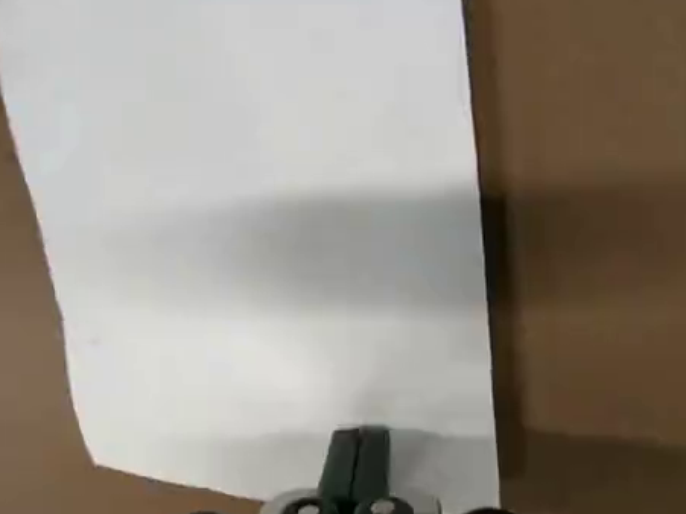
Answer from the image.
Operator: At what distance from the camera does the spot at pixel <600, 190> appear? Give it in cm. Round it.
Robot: 13 centimeters.
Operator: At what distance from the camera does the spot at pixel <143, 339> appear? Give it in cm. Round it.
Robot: 19 centimeters.
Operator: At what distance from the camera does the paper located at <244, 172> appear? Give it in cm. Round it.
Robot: 16 centimeters.
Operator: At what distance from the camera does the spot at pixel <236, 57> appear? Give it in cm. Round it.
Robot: 15 centimeters.
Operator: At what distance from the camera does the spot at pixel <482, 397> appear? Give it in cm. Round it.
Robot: 15 centimeters.
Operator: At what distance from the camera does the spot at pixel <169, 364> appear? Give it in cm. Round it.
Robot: 19 centimeters.
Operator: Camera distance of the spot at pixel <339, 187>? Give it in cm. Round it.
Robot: 15 centimeters.
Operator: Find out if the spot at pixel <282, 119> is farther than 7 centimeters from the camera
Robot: Yes.
